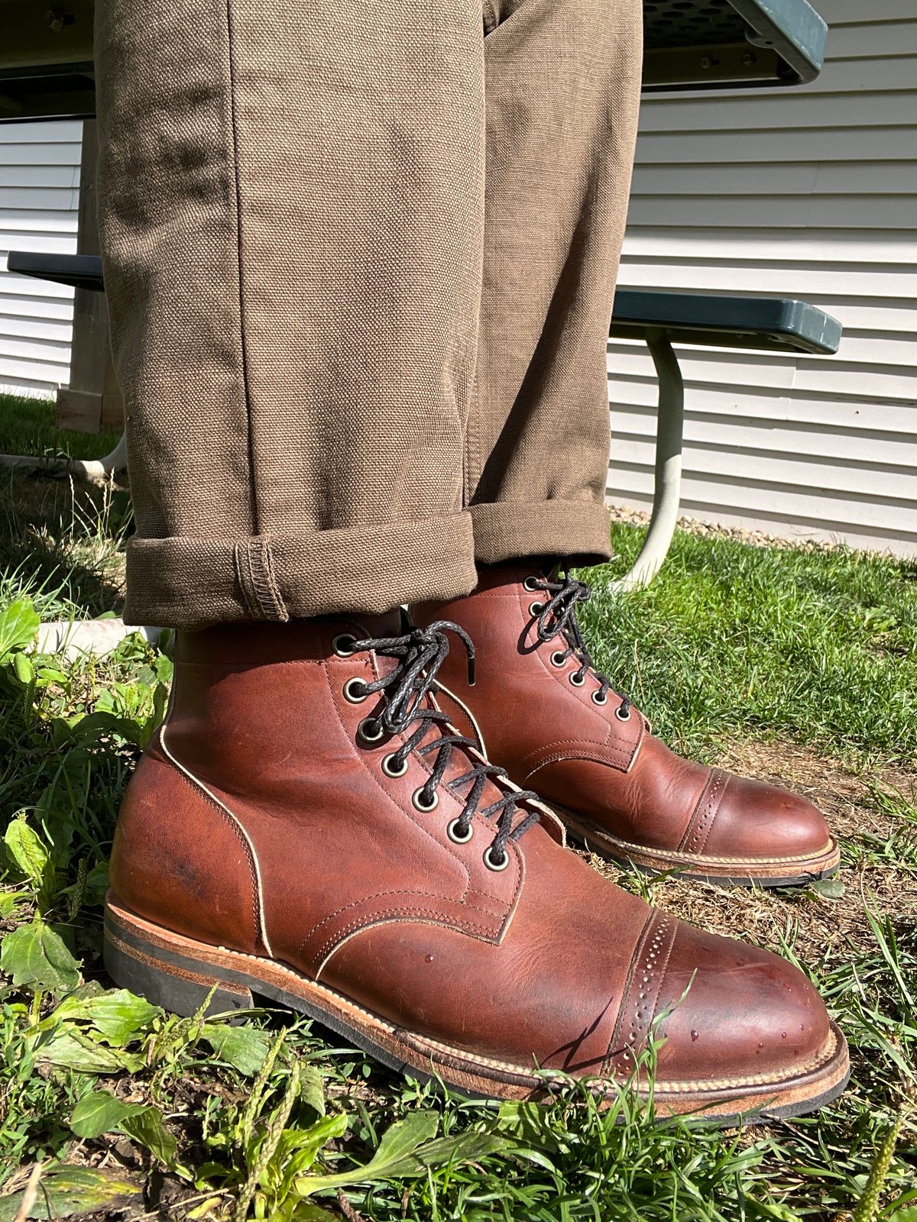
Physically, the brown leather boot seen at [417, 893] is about 353 millimeters in length.
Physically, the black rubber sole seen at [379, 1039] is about 342 millimeters in length.
